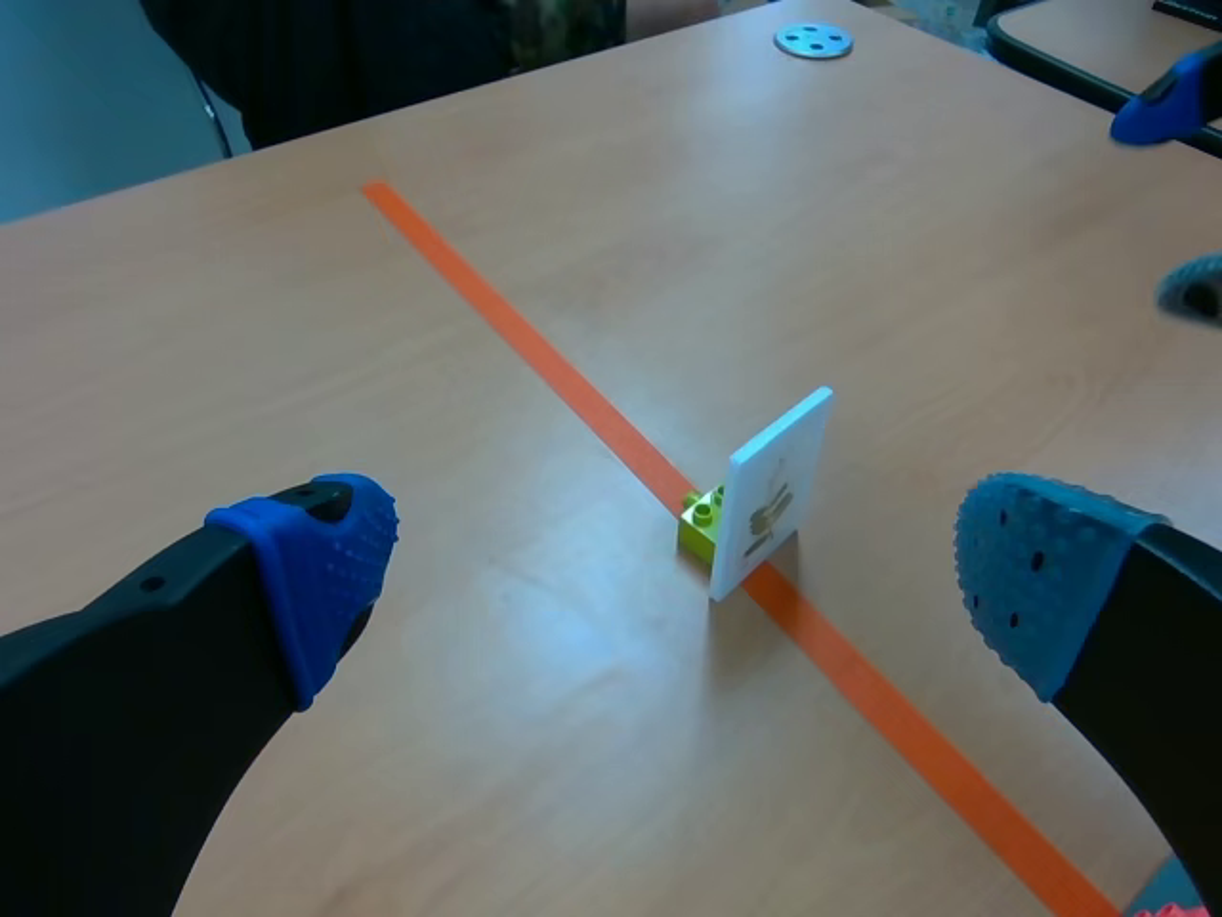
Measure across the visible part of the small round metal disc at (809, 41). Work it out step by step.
True size ≈ 6.8 cm
Opposite edges: (776, 41), (852, 41)
Size in the image = 852 - 776 = 76 px
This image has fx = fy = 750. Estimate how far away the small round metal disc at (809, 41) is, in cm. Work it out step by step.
Depth = focal length × true size / size in the image = 750 × 6.8 / 76 = 67.1 cm
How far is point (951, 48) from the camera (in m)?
0.66
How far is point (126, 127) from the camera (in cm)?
81.6
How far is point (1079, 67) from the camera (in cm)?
71.5
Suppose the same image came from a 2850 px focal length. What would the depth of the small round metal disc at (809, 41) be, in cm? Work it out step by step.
Depth = focal length × true size / size in the image = 2850 × 6.8 / 76 = 255.0 cm
